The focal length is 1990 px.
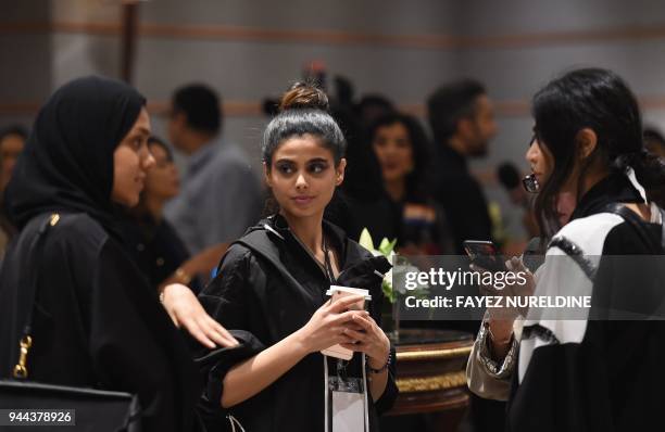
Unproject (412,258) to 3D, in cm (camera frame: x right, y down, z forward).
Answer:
(25, 13, 612)

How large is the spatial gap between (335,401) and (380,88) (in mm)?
9519

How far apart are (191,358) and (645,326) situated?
1023 mm

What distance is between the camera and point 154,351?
14.3 ft

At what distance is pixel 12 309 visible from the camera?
4443 mm

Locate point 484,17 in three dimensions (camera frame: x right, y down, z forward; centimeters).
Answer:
(114, -149, 1489)

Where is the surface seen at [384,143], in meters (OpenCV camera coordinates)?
(0.25, -0.35, 9.65)

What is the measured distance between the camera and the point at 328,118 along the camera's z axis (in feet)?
16.9

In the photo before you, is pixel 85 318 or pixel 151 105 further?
pixel 151 105

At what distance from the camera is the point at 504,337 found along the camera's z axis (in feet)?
16.4

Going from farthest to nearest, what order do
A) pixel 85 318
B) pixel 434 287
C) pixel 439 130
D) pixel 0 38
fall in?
pixel 0 38 → pixel 439 130 → pixel 434 287 → pixel 85 318

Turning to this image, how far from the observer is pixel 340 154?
17.0 feet

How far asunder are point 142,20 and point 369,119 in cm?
307

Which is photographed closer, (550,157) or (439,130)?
(550,157)

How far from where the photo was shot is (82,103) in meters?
4.75

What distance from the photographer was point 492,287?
191 inches

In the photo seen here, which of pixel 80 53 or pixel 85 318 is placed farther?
pixel 80 53

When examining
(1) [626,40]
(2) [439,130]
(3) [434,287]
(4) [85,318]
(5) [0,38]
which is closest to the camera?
(4) [85,318]

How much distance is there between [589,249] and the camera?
4.43m

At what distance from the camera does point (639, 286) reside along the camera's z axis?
4.47 metres

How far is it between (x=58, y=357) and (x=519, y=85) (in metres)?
10.9

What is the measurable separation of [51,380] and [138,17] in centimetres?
860

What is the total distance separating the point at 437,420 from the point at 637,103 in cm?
175
